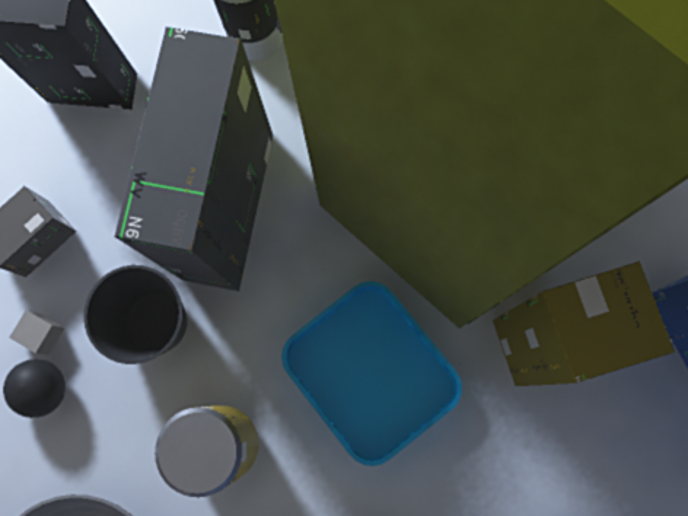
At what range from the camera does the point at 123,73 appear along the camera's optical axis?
2.419 feet

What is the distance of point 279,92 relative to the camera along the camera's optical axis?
773mm

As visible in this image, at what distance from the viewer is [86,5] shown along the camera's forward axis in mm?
637

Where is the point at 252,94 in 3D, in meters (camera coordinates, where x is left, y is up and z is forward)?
(0.080, 0.141, 0.634)

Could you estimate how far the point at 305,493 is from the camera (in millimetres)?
696

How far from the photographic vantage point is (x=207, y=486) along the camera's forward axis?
0.59m

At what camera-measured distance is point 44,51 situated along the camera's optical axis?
2.133 ft

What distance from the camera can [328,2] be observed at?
316 mm

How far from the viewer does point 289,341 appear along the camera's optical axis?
0.69 metres

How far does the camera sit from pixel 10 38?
2.068ft
